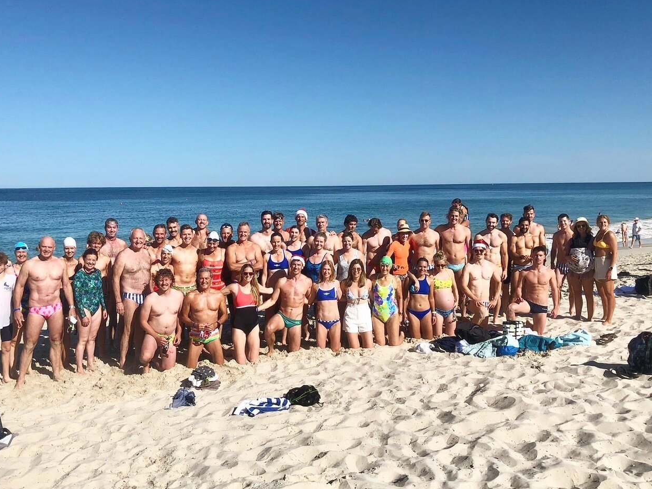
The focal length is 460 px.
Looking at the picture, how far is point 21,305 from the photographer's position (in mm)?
5653

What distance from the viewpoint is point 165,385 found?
559 centimetres

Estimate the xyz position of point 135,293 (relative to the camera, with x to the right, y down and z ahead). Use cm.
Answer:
(-266, 68, 627)

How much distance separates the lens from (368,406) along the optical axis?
4.70 m

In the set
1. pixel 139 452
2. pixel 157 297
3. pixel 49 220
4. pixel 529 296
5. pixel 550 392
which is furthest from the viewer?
pixel 49 220

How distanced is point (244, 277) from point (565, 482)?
4315mm

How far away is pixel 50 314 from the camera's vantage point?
5.61m

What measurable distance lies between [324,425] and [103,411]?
255cm

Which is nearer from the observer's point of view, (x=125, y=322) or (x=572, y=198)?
(x=125, y=322)

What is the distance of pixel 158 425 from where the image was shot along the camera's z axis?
14.9 ft

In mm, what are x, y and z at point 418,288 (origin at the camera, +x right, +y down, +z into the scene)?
(1357, 654, 6793)

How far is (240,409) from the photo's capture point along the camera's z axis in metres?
4.71

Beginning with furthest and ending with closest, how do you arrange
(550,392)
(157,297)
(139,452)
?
(157,297), (550,392), (139,452)

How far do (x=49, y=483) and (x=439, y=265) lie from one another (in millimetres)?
5420

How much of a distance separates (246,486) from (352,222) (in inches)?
204

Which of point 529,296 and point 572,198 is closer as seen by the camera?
point 529,296

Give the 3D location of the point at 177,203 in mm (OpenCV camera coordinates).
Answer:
(-21284, -5808, 64859)

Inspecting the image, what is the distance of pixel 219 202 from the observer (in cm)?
6829

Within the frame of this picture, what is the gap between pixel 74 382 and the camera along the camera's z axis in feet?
18.6

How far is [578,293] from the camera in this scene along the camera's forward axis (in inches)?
300

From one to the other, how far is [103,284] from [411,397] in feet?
15.4

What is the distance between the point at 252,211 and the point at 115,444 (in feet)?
157

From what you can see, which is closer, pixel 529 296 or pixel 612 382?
pixel 612 382
